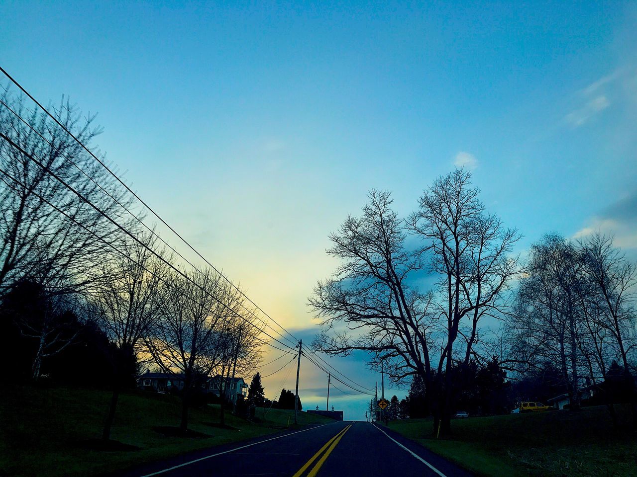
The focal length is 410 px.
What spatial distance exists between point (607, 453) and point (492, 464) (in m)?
6.71

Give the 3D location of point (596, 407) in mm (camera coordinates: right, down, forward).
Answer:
(21422, 13022, 31750)

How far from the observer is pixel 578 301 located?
856 inches

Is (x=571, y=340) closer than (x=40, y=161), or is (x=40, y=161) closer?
(x=40, y=161)

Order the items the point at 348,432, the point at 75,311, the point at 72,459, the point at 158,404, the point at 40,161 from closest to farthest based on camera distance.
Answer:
the point at 40,161 < the point at 72,459 < the point at 75,311 < the point at 348,432 < the point at 158,404

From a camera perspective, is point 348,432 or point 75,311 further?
point 348,432

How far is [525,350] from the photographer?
22406mm

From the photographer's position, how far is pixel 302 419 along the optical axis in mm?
68125

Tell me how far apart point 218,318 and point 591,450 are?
21001 millimetres

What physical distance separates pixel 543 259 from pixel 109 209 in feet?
84.3

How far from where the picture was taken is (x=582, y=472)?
11.6 meters

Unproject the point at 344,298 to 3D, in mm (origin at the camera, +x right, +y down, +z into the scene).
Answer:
(1636, 3860, 26297)

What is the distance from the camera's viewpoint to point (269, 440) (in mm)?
20672

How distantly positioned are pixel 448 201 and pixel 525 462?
52.7ft

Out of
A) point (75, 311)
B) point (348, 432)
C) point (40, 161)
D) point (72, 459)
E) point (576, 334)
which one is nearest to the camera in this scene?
point (40, 161)

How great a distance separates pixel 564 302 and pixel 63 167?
77.7 ft

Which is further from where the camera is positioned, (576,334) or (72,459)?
(576,334)

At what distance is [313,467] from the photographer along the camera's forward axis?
10.5 meters

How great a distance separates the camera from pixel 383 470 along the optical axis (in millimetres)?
10414

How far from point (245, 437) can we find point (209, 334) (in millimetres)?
6321

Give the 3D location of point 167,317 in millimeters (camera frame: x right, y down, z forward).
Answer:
(-8496, 4480, 23250)

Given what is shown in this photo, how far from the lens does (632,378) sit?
20.2 metres

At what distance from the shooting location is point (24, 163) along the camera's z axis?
910 centimetres
